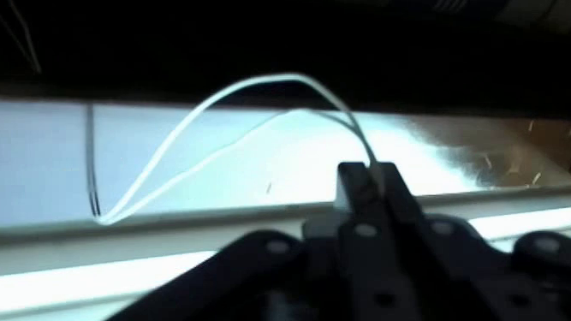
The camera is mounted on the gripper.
**Question:** What depth does the camera see point (247, 114) at (centimeters)? Roughly is fine.
**Answer:** about 33 cm

**Question:** Range to point (219, 118) (centimeters)? Roughly is fine.
**Answer:** about 32 cm

**Question:** Point (219, 118) and point (568, 216): distance (centimeters)? Roughly is fine.
**Answer:** about 51 cm

**Question:** between point (133, 312) and point (87, 144) which is further from camera
**Answer:** point (87, 144)

**Question:** Point (527, 127) is how far from the camera (centimeters)? Roughly is fine.
**Answer:** about 49 cm

**Question:** I want to know how far point (568, 216) is from the camera. [centimeters] Roughly is fine.
**Answer:** about 70 cm

